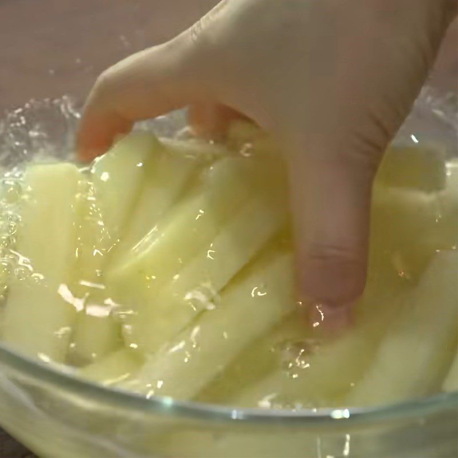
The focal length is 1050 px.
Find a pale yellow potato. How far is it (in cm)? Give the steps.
Position in the image: (220, 332)
Opposite edges: (146, 394), (291, 271)
Size in pixels = √((291 − 146)² + (394 − 271)²) = 190 px
True size ≈ 5.6 cm
Depth = focal length × true size ÷ size in pixels = 1050 × 5.6 ÷ 190 = 30.9 cm
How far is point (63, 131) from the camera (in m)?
0.437
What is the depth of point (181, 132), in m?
0.420
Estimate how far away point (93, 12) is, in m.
0.440
